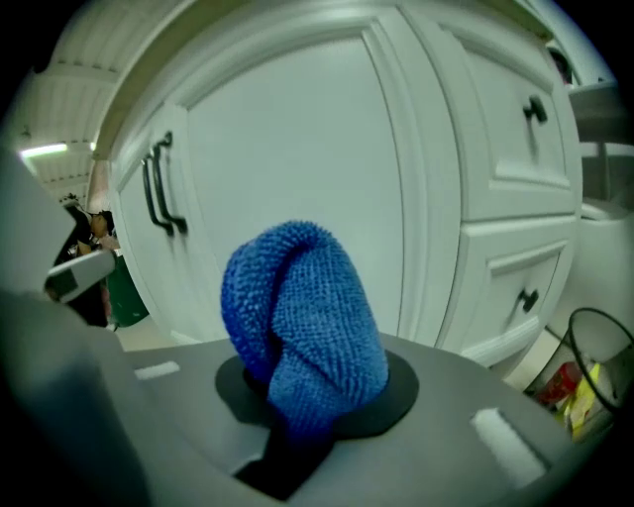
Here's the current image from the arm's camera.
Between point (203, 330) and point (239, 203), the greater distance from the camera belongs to point (203, 330).
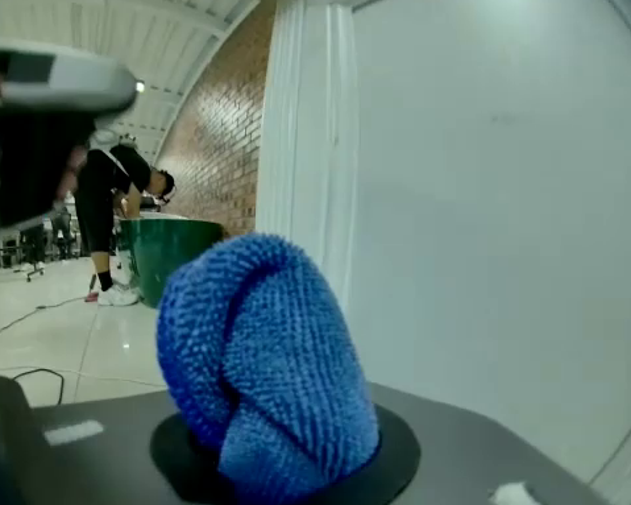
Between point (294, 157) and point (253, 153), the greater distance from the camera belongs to point (253, 153).
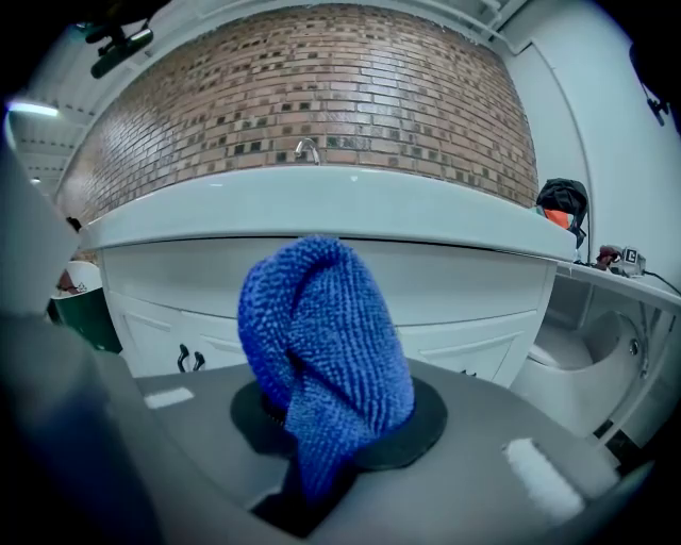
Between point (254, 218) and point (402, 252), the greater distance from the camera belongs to point (402, 252).
